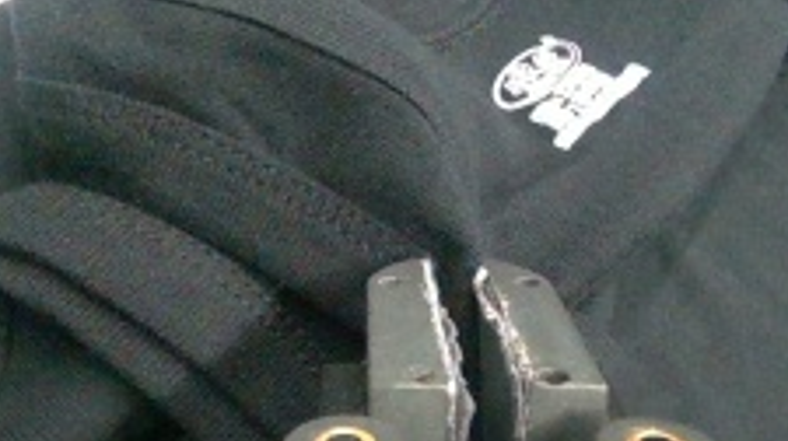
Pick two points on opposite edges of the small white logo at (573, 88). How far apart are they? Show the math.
Physical span ≈ 2.2 cm
Opposite edges: (534, 49), (601, 116)
Span in the image = √((601 - 534)² + (116 - 49)²) = 95 px
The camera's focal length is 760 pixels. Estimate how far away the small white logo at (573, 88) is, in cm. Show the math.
Distance = focal length · physical span / span in the image = 760 · 2.2 / 95 = 17.6 cm
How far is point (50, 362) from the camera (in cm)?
10.4
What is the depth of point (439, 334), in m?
0.090
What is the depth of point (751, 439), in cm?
17.2
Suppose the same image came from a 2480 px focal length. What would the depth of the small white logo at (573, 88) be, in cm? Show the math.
Distance = focal length · physical span / span in the image = 2480 · 2.2 / 95 = 57.4 cm
